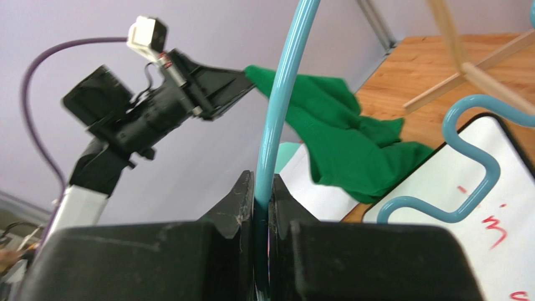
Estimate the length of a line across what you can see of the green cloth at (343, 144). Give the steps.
Actual size ≈ 12.2 cm
Endpoints: (318, 184), (362, 116)
Size in the image = √((362 − 318)² + (184 − 116)²) = 81 px
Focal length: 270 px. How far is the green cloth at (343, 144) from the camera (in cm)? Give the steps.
Depth = focal length × actual size / size in the image = 270 × 12.2 / 81 = 40.7 cm
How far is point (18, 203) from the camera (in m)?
0.653
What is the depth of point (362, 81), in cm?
86.6
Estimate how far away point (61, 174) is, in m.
0.680
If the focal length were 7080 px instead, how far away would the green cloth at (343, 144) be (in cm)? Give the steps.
Depth = focal length × actual size / size in the image = 7080 × 12.2 / 81 = 1066.4 cm
